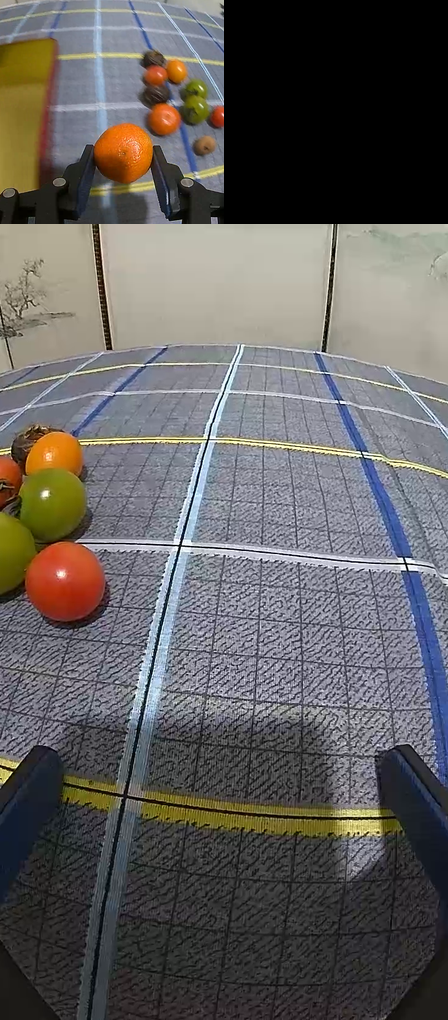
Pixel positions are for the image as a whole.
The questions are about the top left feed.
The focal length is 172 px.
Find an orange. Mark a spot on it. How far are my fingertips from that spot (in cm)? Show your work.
Where the fingertips would meet: at (121, 149), depth ≈ 13.1 cm
Orange: at (123, 152), depth ≈ 9.9 cm
Forward = object depth - fingertip depth = 9.9 - 13.1 = -3.2 cm
Right of the fingertips ≈ 0.1 cm
Down from the fingertips ≈ -0.6 cm
Straight-line distance = sqrt(forward^2 + right^2 + down^2) = sqrt((-3.2)^2 + 0.1^2 + (-0.6)^2) = 3.3 cm
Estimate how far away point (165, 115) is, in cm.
19.4
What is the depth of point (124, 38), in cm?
33.8
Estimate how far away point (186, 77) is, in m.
0.28
